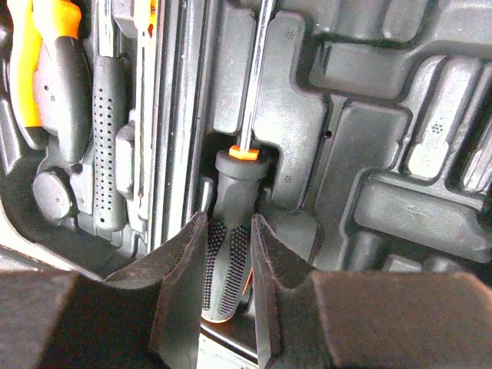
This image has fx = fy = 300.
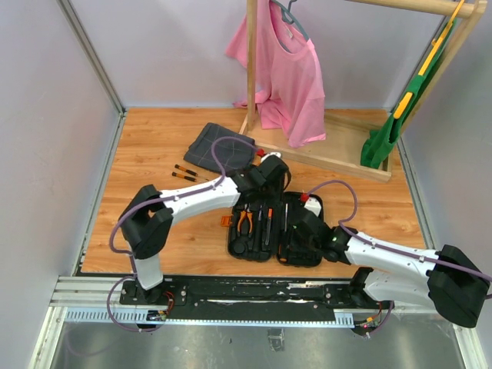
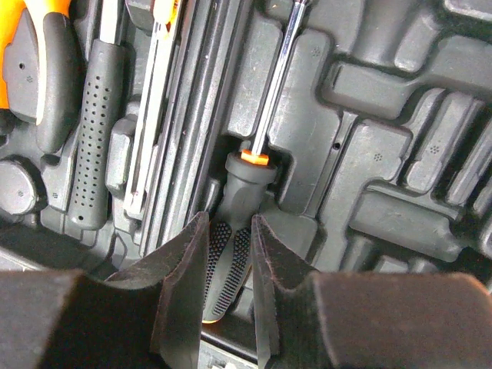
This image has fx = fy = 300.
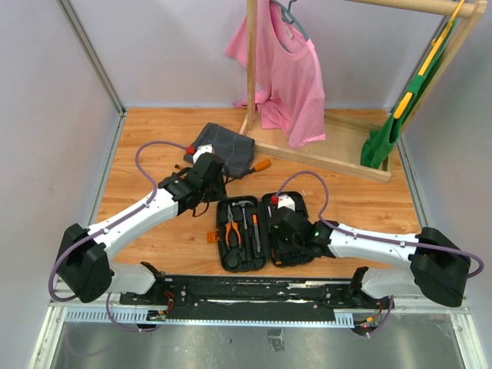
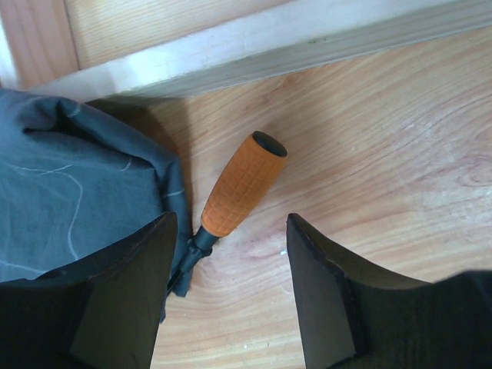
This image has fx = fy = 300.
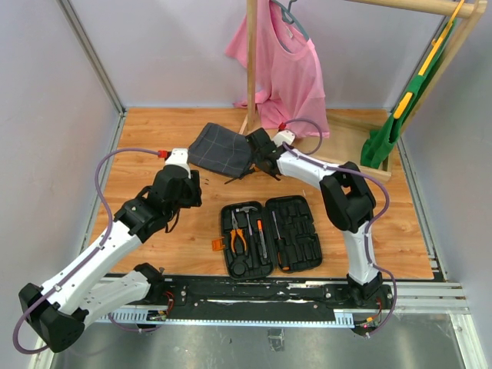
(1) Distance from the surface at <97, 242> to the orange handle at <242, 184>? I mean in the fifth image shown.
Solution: Looks like 11.0 cm.
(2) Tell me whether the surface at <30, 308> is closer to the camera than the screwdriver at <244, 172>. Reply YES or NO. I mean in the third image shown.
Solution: YES
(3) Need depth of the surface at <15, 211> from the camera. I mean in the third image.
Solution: Somewhere near 18.2 cm.
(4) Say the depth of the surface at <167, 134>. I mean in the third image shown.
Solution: The surface at <167, 134> sits about 13.7 cm away.
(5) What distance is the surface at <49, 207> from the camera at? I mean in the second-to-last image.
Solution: Estimated at 22.4 cm.
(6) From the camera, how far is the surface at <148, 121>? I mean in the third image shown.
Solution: It's about 14.2 cm away.
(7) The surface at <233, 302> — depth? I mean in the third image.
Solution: The depth is 16.3 cm.
